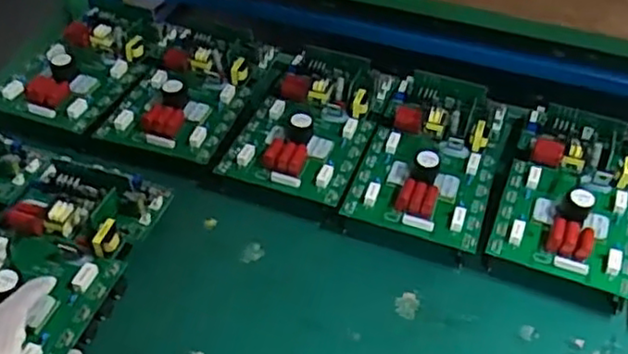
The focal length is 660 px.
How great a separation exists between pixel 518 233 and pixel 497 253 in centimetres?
2.7

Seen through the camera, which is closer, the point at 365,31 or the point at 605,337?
the point at 605,337

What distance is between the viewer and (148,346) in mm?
523

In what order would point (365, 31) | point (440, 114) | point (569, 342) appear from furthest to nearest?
point (365, 31)
point (440, 114)
point (569, 342)

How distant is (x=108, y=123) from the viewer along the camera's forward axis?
67.4 cm

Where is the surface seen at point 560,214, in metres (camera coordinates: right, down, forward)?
(0.219, 0.033, 0.586)

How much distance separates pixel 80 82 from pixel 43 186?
162mm

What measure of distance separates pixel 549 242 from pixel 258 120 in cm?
31.0

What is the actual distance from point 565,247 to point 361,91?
258 mm

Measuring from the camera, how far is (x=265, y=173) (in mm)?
632

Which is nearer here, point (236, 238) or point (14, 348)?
point (14, 348)

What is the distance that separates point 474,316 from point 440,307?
0.097 ft

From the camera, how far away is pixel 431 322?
554 mm

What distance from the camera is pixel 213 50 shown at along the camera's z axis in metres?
0.752

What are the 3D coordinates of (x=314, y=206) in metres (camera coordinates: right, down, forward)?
(0.000, 0.028, 0.638)

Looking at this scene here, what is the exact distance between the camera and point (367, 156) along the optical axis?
657 millimetres

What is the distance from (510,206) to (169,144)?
1.098 feet

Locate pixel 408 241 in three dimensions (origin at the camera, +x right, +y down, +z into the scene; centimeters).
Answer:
(8.7, 5.9, 60.9)

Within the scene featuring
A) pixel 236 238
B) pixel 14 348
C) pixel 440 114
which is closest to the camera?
pixel 14 348

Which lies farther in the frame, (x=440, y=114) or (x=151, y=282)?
(x=440, y=114)

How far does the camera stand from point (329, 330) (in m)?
0.544

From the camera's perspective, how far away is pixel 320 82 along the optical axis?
71.8cm

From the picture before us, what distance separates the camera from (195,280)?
0.573 metres
